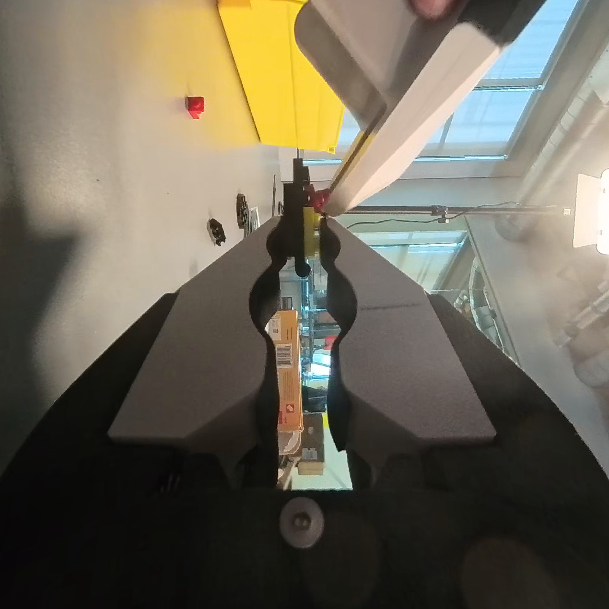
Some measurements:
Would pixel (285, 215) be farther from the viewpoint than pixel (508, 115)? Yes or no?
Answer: no
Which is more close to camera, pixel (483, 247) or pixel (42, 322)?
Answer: pixel (42, 322)
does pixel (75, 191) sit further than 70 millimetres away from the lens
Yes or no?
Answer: yes
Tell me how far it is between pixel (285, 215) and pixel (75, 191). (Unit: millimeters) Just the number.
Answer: 59
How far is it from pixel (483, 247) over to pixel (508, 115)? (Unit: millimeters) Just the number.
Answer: 1214
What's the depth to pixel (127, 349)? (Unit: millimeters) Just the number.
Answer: 83
